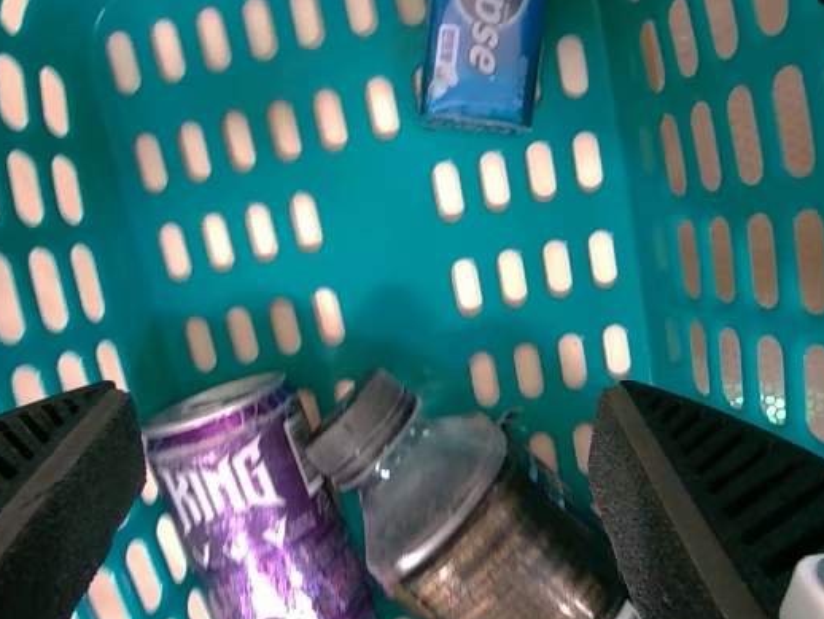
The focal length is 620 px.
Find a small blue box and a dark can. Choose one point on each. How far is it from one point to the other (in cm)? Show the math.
Small blue box: pixel (485, 16), depth: about 20.6 cm
Dark can: pixel (263, 533), depth: about 20.6 cm
Offset across the image: about 18.8 cm
Depth offset = 20.6 - 20.6 = 0.0 cm
Total distance = sqrt(offset across the image^2 + depth offset^2) = sqrt(18.8^2 + 0.0^2) = 18.8 cm
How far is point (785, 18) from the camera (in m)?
0.142
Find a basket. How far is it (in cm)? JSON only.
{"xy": [178, 186], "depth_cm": 24.1}
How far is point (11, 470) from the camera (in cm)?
9.0
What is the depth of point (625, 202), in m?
0.238
